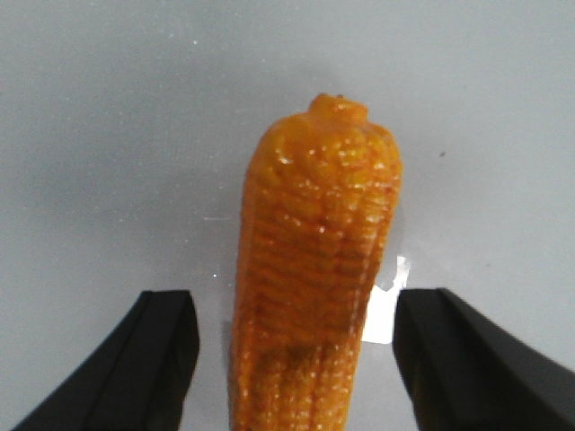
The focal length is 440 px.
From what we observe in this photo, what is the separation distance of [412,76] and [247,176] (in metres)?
0.071

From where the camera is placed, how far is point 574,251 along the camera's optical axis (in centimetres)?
16.3

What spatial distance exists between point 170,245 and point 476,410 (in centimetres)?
11.8

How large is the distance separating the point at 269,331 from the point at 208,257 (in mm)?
48

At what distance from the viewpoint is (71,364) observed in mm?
172

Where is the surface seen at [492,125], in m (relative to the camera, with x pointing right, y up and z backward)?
(0.073, 0.028, -0.157)

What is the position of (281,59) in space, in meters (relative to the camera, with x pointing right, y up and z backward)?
(-0.001, 0.050, -0.154)

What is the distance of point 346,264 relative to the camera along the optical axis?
4.77 inches

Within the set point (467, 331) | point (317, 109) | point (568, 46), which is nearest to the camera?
point (467, 331)

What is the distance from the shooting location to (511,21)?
15.2 cm

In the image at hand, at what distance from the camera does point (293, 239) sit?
0.120m

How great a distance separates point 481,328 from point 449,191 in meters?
0.079

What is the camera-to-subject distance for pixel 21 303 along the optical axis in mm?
168

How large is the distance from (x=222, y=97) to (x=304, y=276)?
0.072 meters

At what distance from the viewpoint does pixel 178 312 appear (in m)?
0.103

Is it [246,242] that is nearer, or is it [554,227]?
[246,242]

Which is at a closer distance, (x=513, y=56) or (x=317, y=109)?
(x=317, y=109)

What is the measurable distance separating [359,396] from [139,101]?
5.41 inches

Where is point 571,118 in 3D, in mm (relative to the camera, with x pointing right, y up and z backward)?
(100, 30, -156)

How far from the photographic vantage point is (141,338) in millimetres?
93

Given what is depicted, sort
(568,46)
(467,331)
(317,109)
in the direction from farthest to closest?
(568,46)
(317,109)
(467,331)

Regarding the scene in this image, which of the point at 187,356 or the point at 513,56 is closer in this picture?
the point at 187,356

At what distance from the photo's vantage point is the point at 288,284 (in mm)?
123
